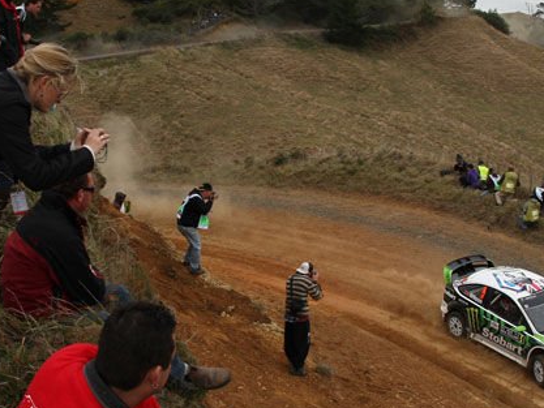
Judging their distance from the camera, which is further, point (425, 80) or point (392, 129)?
point (425, 80)

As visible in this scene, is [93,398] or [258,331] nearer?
[93,398]

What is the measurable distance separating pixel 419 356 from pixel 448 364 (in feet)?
1.85

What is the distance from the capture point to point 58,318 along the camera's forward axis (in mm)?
5675

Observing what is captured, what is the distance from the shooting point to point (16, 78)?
4.68 m

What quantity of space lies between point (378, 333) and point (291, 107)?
2750 cm

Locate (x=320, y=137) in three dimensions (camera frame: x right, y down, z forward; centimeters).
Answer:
(227, -317, 3678)

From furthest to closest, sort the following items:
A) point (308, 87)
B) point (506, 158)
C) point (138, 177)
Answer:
point (308, 87) > point (506, 158) > point (138, 177)

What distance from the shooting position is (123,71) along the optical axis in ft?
147

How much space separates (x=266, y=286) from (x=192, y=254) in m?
2.41

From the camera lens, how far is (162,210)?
2519 centimetres

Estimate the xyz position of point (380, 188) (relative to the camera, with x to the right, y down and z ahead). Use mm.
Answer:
(3507, -504, 25242)

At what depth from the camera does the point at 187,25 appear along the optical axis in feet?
188

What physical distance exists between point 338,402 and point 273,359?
1239 mm

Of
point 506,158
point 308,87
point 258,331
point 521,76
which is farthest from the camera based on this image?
point 521,76

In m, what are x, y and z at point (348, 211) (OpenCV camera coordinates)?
(2.38, 0.25, 24.05)

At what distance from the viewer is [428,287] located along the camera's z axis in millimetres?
18855

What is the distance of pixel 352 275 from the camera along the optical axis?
63.3 feet

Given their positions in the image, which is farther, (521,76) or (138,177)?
(521,76)

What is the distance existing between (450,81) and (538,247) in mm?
38975

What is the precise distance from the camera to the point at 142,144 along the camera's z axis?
36.0 m

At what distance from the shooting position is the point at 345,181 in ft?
85.5

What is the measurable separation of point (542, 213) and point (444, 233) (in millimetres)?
2758
